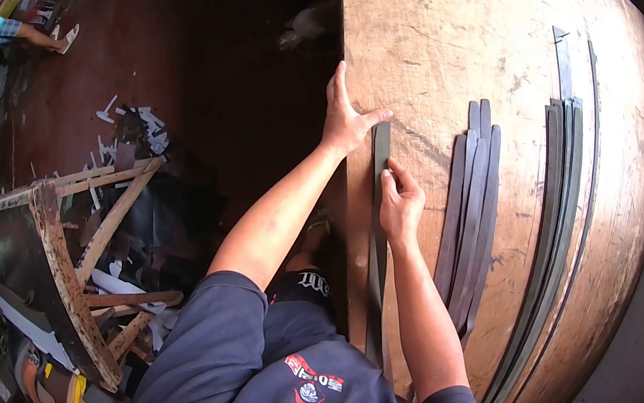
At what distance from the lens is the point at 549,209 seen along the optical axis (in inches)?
17.97

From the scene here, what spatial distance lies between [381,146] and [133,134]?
1.55 m

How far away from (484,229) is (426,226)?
0.421 ft

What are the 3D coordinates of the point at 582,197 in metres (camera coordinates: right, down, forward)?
(0.676, -0.022, 0.462)

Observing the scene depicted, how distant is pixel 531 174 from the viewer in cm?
44.7

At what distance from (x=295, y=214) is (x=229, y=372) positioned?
0.23m

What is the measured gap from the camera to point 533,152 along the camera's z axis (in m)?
0.43

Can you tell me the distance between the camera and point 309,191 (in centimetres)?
39.1

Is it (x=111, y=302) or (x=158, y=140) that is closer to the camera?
(x=111, y=302)

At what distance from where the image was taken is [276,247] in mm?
346

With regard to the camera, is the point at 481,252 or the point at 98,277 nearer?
the point at 481,252

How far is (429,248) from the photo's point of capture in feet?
1.60

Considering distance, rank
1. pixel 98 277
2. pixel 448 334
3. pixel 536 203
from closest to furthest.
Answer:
pixel 448 334 → pixel 536 203 → pixel 98 277

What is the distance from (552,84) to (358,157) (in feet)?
1.59

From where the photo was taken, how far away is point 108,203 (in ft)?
3.89

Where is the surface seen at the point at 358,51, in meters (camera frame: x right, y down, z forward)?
(0.057, -0.258, 0.412)

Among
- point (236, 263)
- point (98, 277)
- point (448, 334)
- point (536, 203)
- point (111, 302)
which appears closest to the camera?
point (236, 263)

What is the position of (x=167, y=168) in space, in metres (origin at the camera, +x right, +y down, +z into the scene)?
(-0.854, -0.190, 1.315)

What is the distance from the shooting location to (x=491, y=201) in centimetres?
45.3

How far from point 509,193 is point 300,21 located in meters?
0.93

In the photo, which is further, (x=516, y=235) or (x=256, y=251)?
(x=516, y=235)

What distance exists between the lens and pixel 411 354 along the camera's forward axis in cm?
35.1

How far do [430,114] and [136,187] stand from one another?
1197 mm
